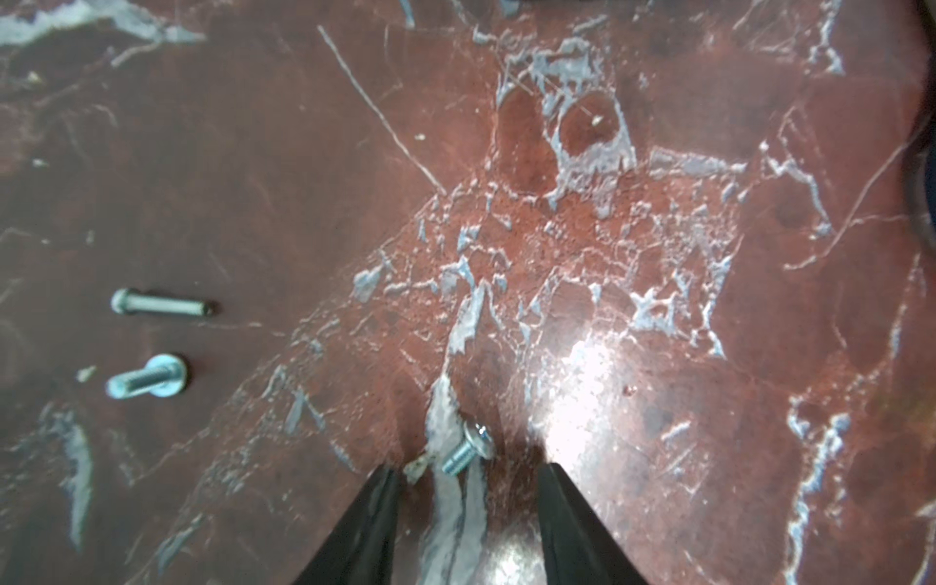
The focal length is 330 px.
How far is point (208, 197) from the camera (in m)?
0.098
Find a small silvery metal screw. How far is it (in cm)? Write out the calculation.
Position in the image: (476, 445)
Endpoints: (463, 469), (485, 427)
Apparent size = sqrt((485 - 463)^2 + (469 - 427)^2) = 47 px
Real size: about 1.4 cm
Distance from the camera = focal length * real size / apparent size = 330 * 1.4 / 47 = 9.8 cm
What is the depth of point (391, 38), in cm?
10.0
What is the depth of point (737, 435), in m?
0.102
